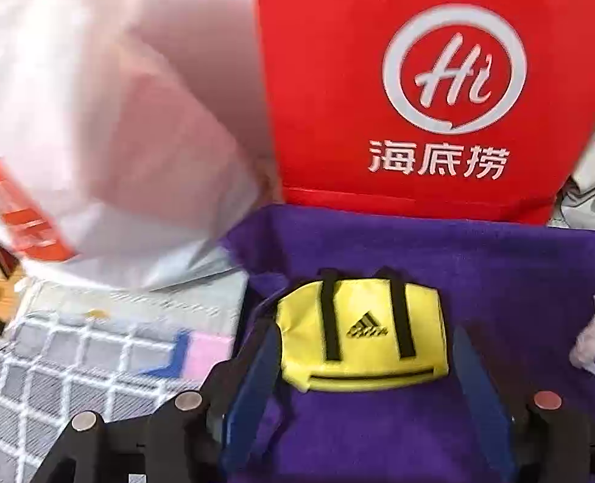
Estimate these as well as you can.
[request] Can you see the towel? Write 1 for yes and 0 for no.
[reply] 1
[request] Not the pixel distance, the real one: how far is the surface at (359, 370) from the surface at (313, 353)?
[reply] 1.2 inches
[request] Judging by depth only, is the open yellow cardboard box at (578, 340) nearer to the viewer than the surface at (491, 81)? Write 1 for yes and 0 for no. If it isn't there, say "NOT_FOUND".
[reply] NOT_FOUND
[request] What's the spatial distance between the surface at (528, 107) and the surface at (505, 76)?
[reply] 1.1 inches
